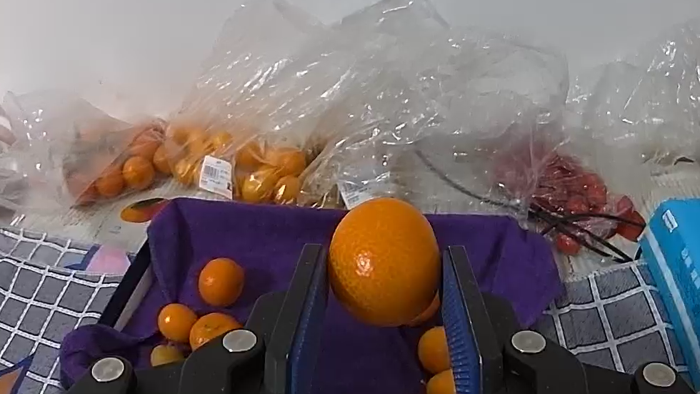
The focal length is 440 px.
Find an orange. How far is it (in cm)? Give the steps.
Location: (385, 262)
Edges: (384, 197), (384, 327)
Apparent size = 327 - 197 = 130 px
Physical size: about 3.5 cm
Distance = focal length * physical size / apparent size = 440 * 3.5 / 130 = 11.8 cm
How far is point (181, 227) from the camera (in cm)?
38.4
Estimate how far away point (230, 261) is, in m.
0.333
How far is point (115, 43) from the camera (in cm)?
48.2
